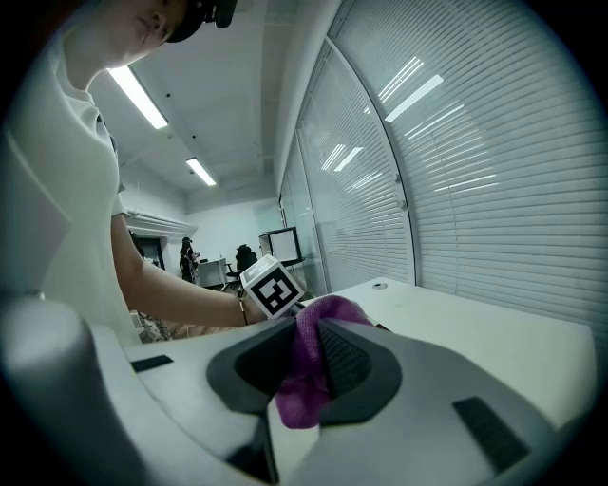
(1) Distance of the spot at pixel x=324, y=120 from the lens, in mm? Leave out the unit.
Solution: 891
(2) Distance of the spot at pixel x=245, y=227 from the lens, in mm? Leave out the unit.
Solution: 4344
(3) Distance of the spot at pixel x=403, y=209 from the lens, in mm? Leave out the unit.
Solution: 478
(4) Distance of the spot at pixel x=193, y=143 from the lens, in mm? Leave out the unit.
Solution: 2153
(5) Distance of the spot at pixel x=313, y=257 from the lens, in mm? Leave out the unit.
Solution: 1876
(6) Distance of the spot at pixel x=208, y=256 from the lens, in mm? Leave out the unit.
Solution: 4099
